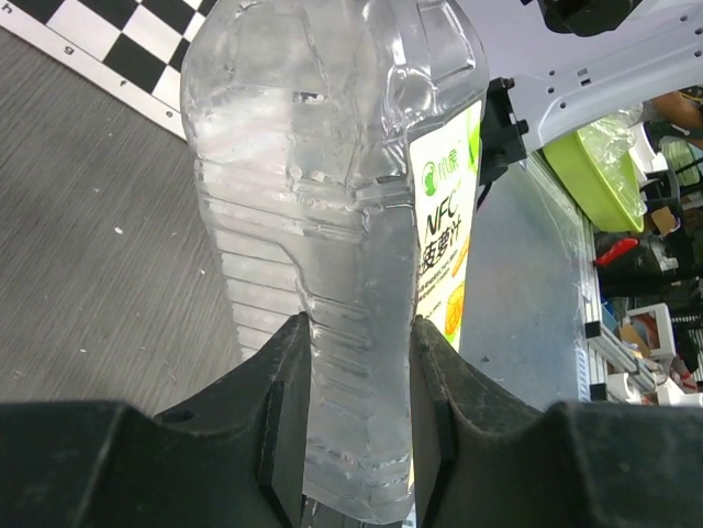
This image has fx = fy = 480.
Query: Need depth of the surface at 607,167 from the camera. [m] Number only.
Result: 0.933
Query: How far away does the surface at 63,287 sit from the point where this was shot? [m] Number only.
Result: 0.282
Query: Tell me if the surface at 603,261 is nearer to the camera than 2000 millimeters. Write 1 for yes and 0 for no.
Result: 1
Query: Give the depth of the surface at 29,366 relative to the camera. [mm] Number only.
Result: 259
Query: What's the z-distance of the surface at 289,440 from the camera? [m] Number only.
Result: 0.091
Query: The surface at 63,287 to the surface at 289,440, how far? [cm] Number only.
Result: 24.9
